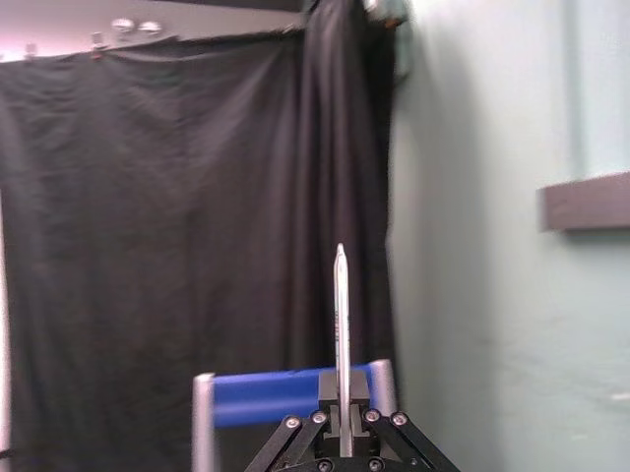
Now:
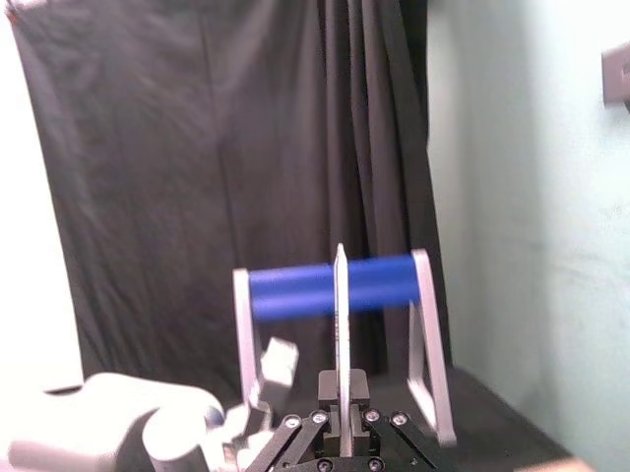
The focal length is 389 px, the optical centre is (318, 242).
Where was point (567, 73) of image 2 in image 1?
[513, 193]
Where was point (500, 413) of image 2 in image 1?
out of view
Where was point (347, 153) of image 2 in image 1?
[314, 238]
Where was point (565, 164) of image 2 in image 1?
[511, 272]
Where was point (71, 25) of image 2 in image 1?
[50, 86]
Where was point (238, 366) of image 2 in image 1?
[186, 444]
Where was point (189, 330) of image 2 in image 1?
[136, 403]
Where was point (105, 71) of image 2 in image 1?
[80, 133]
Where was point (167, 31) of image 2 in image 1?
[148, 103]
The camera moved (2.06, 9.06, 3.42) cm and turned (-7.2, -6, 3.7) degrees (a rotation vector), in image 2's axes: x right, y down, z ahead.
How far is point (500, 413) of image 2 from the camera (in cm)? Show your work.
Same point in image 1: out of view, so can't triangulate
Estimated depth ≈ 62.9 cm
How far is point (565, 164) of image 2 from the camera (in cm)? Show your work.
Same point in image 1: (511, 272)
Lens distortion: small
Without the rotation = (511, 272) rotated by (7.2, 6, -3.7) degrees = (565, 209)
Shift in y = 209 - 164 = 45 px
Pixels from centre = 209 - 242 = -33 px
Depth = (focal length × move down - pixels from centre × move ahead) / shift = (389 × 9.06 - (-33) × 3.42) / 45 = (3524.34 - (-112.86)) / 45 = 3637.2 / 45 = 80.8 cm
